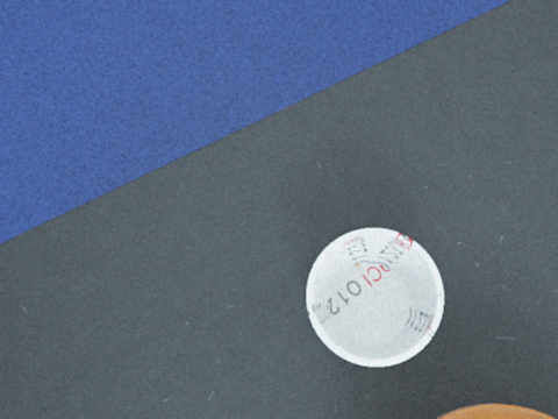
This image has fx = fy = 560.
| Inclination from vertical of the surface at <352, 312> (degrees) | 90 |
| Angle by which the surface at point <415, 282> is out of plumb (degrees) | 14 |
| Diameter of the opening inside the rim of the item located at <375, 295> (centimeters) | 9.9 |
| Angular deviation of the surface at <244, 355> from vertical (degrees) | 90 |
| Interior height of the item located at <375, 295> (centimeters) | 6.9 |
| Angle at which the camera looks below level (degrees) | 74 |
